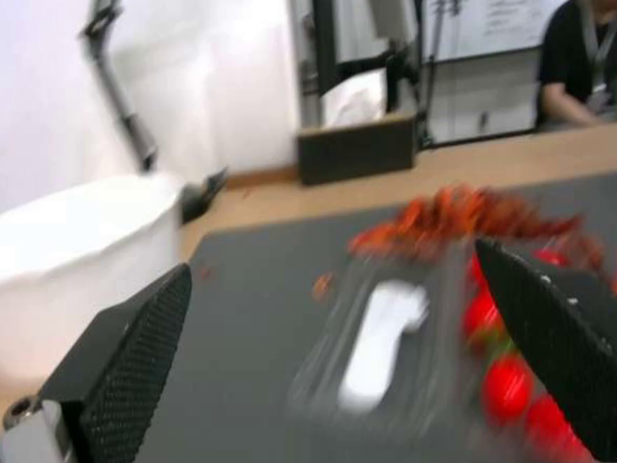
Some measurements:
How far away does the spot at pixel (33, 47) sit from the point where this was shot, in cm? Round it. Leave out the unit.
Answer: 73
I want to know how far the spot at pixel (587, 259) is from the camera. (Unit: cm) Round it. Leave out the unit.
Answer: 32
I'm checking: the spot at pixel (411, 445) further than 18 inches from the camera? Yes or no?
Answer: No
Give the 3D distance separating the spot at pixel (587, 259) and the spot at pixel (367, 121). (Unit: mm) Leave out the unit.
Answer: 437
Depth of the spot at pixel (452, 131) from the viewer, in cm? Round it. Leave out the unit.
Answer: 292
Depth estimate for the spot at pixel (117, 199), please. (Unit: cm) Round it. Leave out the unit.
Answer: 48
